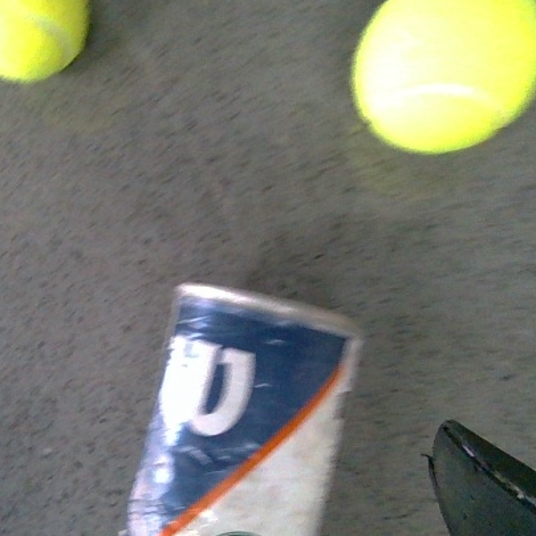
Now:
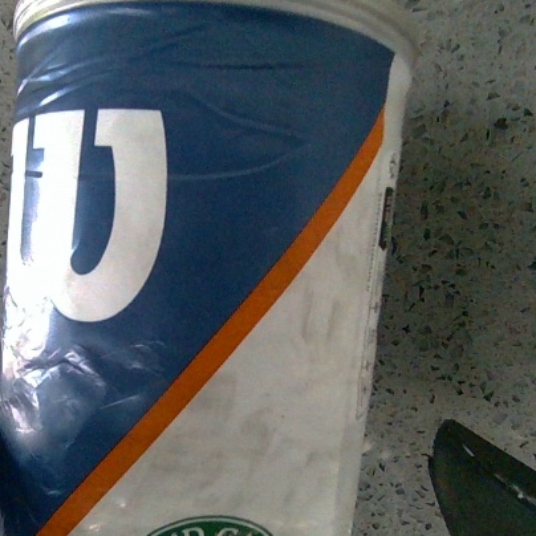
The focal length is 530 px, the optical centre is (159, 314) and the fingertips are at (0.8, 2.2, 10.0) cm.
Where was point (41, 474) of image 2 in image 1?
[172, 499]
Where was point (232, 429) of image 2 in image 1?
[261, 492]
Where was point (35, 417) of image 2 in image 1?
[171, 473]
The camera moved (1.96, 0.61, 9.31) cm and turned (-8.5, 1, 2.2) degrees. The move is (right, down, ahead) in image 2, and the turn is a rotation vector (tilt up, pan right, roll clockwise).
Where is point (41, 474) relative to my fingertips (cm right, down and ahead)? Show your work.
Match in image 1: (172, 499)
Lens distortion: small
Corrected for the turn = (172, 499) rotated by (8.5, -1, -2.2) degrees = (168, 414)
Parallax in x = 168 - 41 = 127 px
Pixels from centre = 168 - 159 = 9 px
Depth = (focal length * move right - pixels from centre * move ahead) / parallax = (530 * 1.96 - 9 * 9.31) / 127 = (1038.8 - 83.79) / 127 = 955.01 / 127 = 7.5 cm
Right of the camera = (x - centre x) * depth / focal length = (41 - 159) * 7.5 / 530 = -1.7 cm
Down from the camera = (y - centre y) * depth / focal length = (474 - 314) * 7.5 / 530 = 2.3 cm
Offset = (right, down, depth) - fingertips = (-1.7, 2.3, 7.5) - (0.8, 2.2, 10.0) = (-2.5, 0.1, -2.5) cm
Is that point where the fingertips would close? maybe
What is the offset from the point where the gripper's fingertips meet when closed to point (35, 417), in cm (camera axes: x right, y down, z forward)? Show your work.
Match in image 1: (171, 473)
Lens distortion: small
Corrected for the turn = (171, 473) rotated by (8.5, -1, -2.2) degrees = (166, 390)
Parallax in x = 166 - 35 = 131 px
Pixels from centre = 166 - 159 = 7 px
Depth = (focal length * move right - pixels from centre * move ahead) / parallax = (530 * 1.96 - 7 * 9.31) / 131 = (1038.8 - 65.17) / 131 = 973.63 / 131 = 7.4 cm
Right of the camera = (x - centre x) * depth / focal length = (35 - 159) * 7.4 / 530 = -1.7 cm
Down from the camera = (y - centre y) * depth / focal length = (417 - 314) * 7.4 / 530 = 1.4 cm
Offset = (right, down, depth) - fingertips = (-1.7, 1.4, 7.4) - (0.8, 2.2, 10.0) = (-2.5, -0.8, -2.6) cm
Is that point where the fingertips would close? no
